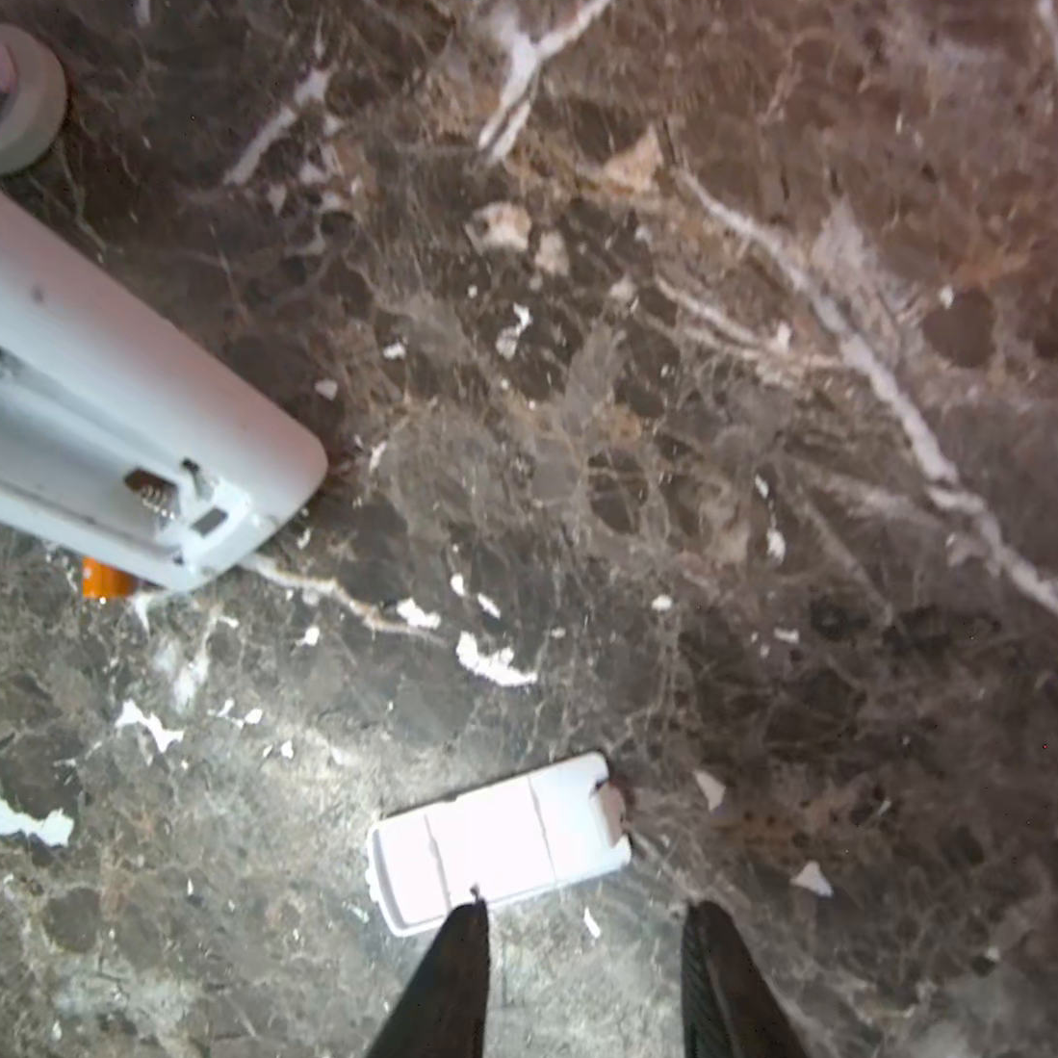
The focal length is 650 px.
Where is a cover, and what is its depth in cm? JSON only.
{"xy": [499, 850], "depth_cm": 15.1}
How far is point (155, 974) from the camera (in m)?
0.17
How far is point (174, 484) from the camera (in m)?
0.14
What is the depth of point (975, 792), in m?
0.14
